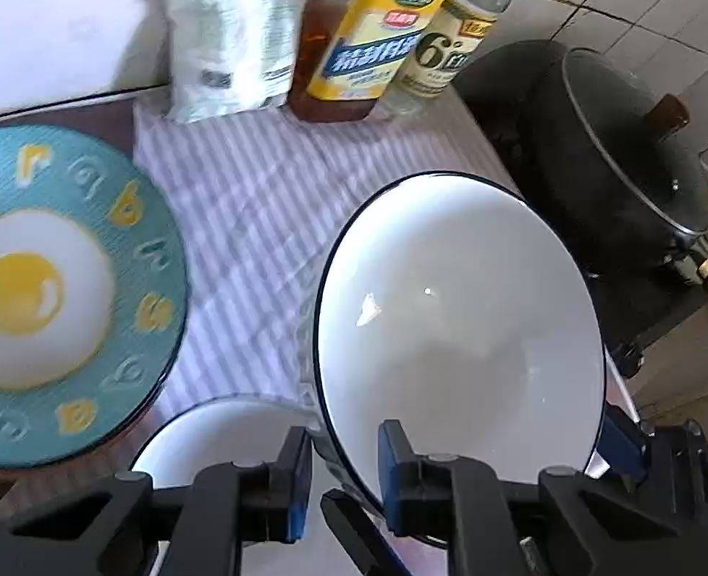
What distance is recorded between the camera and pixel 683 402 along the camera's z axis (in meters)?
1.100

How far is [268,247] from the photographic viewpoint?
383 millimetres

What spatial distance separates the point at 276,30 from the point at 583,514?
387mm

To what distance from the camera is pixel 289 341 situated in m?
0.358

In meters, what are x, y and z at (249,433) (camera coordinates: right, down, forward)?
(-0.050, 0.069, 0.248)

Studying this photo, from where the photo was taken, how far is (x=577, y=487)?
86mm

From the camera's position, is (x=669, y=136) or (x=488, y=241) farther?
(x=669, y=136)

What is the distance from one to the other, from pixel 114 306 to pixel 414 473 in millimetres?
243

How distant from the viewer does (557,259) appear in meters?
0.193

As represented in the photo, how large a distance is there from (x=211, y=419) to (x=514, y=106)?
0.583 meters

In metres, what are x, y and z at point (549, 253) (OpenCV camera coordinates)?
(0.073, -0.013, 0.193)

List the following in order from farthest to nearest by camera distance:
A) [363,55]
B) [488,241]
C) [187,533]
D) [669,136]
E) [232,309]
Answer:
[669,136]
[363,55]
[232,309]
[488,241]
[187,533]

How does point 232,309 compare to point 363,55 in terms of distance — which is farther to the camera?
point 363,55

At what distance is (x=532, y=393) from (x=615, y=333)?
47.7cm

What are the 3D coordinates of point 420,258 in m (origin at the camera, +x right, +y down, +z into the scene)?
(0.023, -0.010, 0.189)

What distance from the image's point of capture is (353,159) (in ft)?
1.488

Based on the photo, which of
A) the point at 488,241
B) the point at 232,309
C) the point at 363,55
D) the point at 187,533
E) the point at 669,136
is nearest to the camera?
the point at 187,533

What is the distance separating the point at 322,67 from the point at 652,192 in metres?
0.334

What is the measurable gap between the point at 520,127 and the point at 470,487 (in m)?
0.537

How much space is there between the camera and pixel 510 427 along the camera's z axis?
0.192 metres

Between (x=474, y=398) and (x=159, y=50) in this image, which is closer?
(x=474, y=398)

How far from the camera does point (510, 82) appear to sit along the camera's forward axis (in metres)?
0.638

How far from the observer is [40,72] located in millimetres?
328
